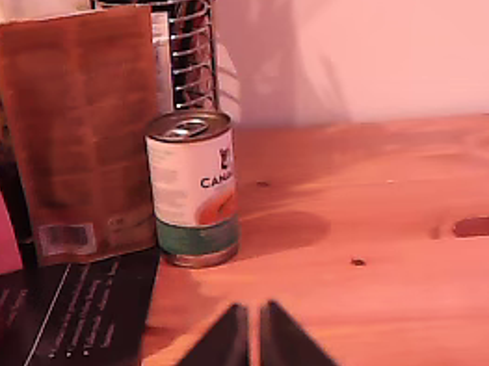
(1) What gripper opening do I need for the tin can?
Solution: Around 2.0 inches
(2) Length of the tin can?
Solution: Around 4.0 inches
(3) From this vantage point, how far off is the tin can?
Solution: Around 19.1 inches
